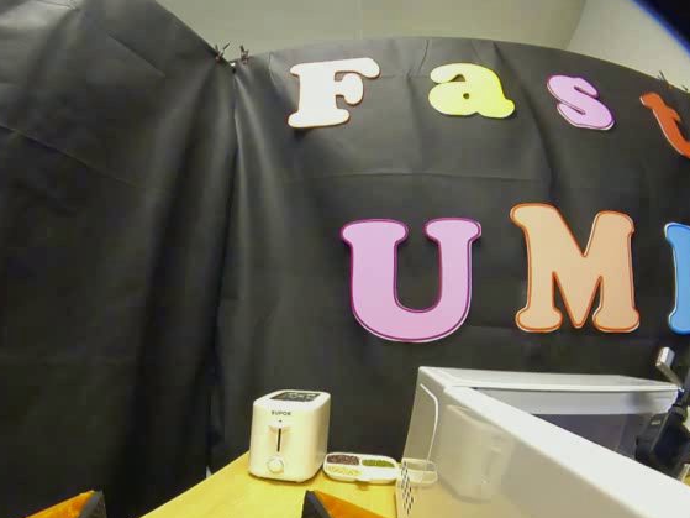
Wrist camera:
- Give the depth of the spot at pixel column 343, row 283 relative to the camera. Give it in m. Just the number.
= 0.92
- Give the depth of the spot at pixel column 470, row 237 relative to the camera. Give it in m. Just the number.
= 0.86
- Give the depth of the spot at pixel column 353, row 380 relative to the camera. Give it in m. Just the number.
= 0.86
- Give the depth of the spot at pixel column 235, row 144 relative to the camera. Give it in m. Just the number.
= 1.07
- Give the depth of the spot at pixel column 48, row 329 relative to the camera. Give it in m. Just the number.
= 0.42
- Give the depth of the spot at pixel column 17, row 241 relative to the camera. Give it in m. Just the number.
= 0.39
